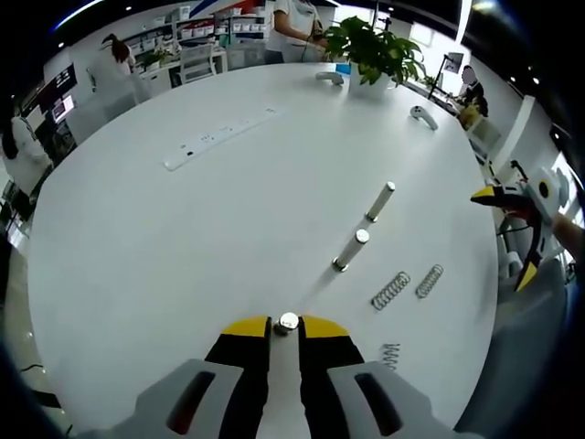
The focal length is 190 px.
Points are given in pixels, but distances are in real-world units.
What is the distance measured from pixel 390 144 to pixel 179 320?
0.475m

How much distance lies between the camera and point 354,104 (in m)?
0.480

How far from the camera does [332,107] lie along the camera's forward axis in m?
0.436

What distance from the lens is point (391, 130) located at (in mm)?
404

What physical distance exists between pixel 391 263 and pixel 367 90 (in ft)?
2.089

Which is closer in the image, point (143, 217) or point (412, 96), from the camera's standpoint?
point (143, 217)

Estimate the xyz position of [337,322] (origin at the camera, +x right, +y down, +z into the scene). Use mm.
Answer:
(46, 87, 158)

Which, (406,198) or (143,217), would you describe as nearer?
(143,217)

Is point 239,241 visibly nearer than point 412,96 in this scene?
Yes

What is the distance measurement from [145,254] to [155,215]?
2.21 inches

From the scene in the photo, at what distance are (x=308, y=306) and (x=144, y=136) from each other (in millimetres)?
478

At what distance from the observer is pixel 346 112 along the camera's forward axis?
0.428 m

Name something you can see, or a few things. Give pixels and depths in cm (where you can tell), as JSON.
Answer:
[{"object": "potted plant", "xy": [375, 50]}, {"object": "white table", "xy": [138, 257], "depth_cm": 17.3}]

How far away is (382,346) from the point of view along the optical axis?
14.4 cm

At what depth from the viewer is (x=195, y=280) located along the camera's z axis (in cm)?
16.9

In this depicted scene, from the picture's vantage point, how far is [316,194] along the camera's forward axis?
243mm

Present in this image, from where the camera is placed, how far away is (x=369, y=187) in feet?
0.859

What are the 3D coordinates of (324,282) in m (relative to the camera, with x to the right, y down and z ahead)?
(0.036, 0.053, 0.179)
